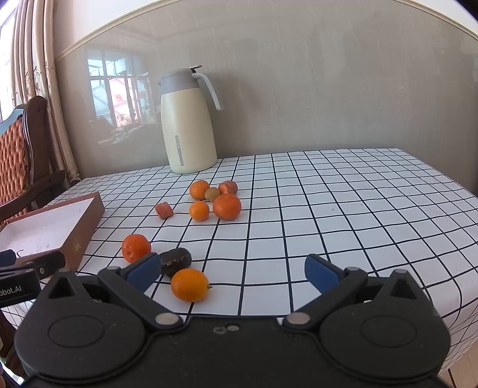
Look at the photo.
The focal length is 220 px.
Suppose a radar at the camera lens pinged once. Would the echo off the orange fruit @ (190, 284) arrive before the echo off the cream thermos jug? Yes
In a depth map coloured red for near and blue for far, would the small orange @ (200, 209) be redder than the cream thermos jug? Yes
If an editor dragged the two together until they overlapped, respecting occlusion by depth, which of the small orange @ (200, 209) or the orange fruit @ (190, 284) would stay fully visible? The orange fruit
